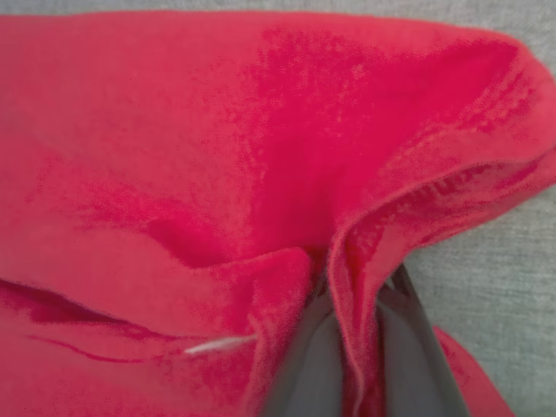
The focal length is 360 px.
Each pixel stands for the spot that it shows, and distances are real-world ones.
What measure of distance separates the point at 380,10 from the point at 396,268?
6.7 centimetres

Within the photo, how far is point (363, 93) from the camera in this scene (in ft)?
0.292

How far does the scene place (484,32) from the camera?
7.6cm

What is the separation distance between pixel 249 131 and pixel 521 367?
0.296 ft

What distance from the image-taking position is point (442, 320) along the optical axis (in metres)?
0.087

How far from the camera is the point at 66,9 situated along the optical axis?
0.136 meters

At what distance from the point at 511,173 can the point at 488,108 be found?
0.052ft

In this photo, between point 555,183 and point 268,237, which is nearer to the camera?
point 555,183

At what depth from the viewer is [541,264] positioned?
2.99 inches

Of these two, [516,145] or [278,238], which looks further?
[278,238]

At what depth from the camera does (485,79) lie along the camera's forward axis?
78mm

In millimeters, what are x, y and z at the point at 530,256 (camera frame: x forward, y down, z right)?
(77, 12, 60)

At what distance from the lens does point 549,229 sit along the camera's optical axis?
7.5cm

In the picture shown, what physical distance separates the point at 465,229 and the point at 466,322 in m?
0.024

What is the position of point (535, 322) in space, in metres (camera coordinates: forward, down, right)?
(0.077, 0.028, 0.062)

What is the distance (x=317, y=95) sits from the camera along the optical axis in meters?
0.092

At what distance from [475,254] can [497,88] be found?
0.040 metres

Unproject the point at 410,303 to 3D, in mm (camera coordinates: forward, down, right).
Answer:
(74, 20, 28)

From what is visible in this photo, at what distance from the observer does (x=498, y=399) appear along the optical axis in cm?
8.0
